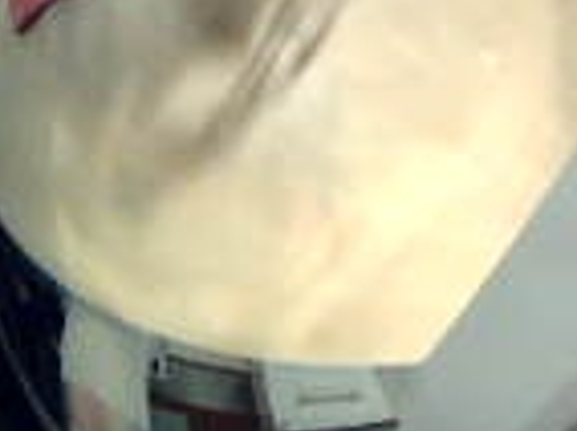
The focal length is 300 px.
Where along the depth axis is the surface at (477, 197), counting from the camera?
about 21.6cm
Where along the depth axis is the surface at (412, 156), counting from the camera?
about 19.3cm
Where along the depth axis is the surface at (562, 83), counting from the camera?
about 15.3cm
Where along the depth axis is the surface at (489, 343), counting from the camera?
about 70.8cm
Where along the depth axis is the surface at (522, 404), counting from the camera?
about 60.0cm
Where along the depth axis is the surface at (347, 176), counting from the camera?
about 20.2cm
